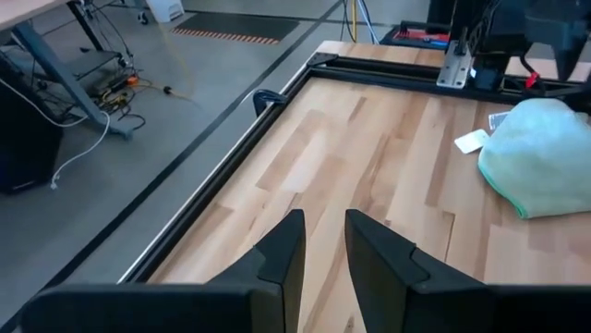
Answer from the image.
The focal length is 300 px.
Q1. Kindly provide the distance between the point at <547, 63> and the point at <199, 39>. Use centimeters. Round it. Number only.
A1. 329

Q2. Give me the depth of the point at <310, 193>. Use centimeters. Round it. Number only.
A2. 49

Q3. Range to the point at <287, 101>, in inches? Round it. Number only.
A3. 26

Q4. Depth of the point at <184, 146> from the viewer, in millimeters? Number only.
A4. 2034

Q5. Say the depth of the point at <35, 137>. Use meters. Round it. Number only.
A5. 1.97

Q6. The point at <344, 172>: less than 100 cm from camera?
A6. yep

